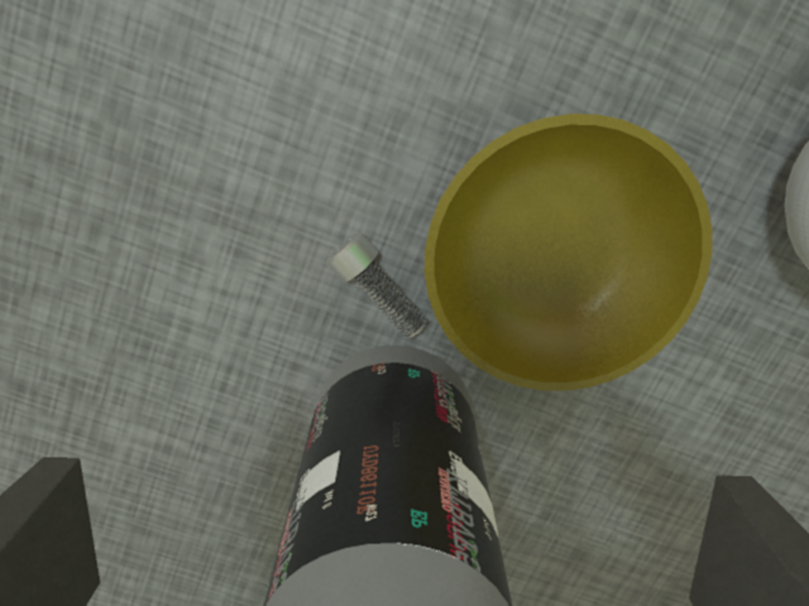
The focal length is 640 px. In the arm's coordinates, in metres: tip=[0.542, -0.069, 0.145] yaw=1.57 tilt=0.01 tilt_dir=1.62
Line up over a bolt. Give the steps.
Bolt: at (376, 283)
Going straight down, the gripper lands at: (400, 277)
Error right in the picture ≈ -0.008 m
Error up in the picture ≈ 0.001 m
Picture right, in the arm's axes = (cos(yaw), sin(yaw)) = (cos(1.57), sin(1.57)) = (0.001, 1.000)
Picture up, in the arm's axes = (-sin(yaw), cos(yaw)) = (-1.000, 0.001)
Move = error right × picture right + error up × picture up = -0.008 × (0.001, 1.000) + 0.001 × (-1.000, 0.001) = (-0.001, -0.008) m
Goal = tip + move = (0.542, -0.069) + (-0.001, -0.008) = (0.541, -0.077) m
Distance to move = √((-0.001)² + (-0.008)²) = 0.008 m
Lined up before the move (within 0.02 m)? 0.008 < 0.02, so yes
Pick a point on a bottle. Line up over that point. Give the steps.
Bottle: at (391, 494)
Going straight down, the gripper lands at: (400, 277)
Error right in the picture ≈ -0.001 m
Error up in the picture ≈ -0.026 m
Picture right, in the arm's axes = (cos(yaw), sin(yaw)) = (cos(1.57), sin(1.57)) = (0.001, 1.000)
Picture up, in the arm's axes = (-sin(yaw), cos(yaw)) = (-1.000, 0.001)
Move = error right × picture right + error up × picture up = -0.001 × (0.001, 1.000) + (-0.026) × (-1.000, 0.001) = (0.026, -0.001) m
Goal = tip + move = (0.542, -0.069) + (0.026, -0.001) = (0.568, -0.070) m
Distance to move = √(0.026² + (-0.001)²) = 0.026 m
Lined up before the move (within 0.02 m)? 0.026 ≥ 0.02, so no
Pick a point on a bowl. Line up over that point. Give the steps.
Bowl: at (568, 251)
Going straight down, the gripper lands at: (400, 277)
Error right in the picture ≈ 0.056 m
Error up in the picture ≈ 0.012 m
Picture right, in the arm's axes = (cos(yaw), sin(yaw)) = (cos(1.57), sin(1.57)) = (0.001, 1.000)
Picture up, in the arm's axes = (-sin(yaw), cos(yaw)) = (-1.000, 0.001)
Move = error right × picture right + error up × picture up = 0.056 × (0.001, 1.000) + 0.012 × (-1.000, 0.001) = (-0.012, 0.056) m
Goal = tip + move = (0.542, -0.069) + (-0.012, 0.056) = (0.530, -0.013) m
Distance to move = √((-0.012)² + 0.056²) = 0.057 m
Lined up before the move (within 0.02 m)? 0.057 ≥ 0.02, so no
